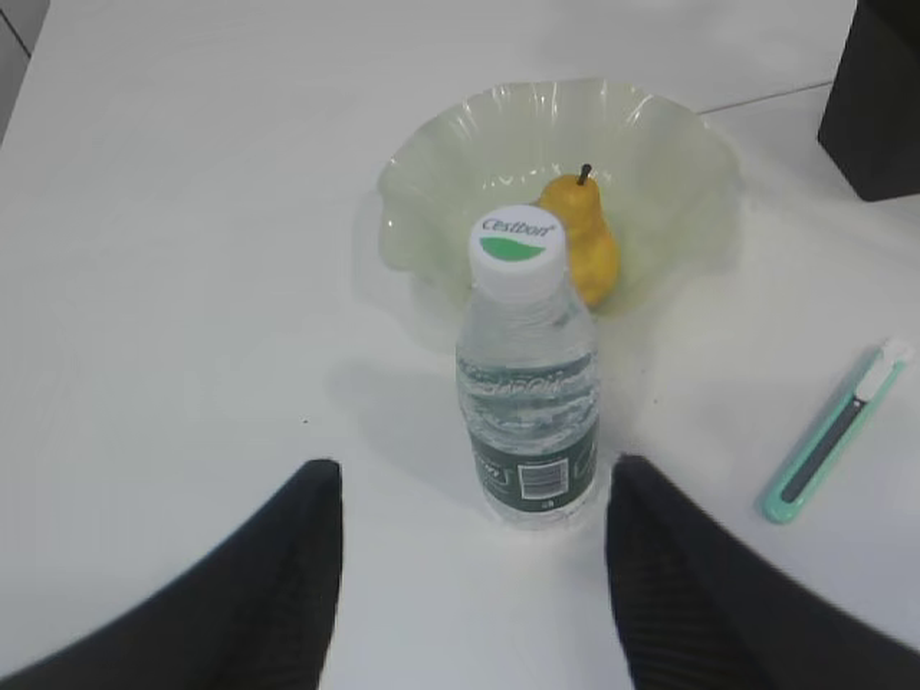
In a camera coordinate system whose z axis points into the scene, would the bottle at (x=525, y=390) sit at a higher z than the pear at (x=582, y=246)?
No.
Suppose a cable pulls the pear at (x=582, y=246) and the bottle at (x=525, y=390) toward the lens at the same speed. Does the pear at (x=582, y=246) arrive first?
No.
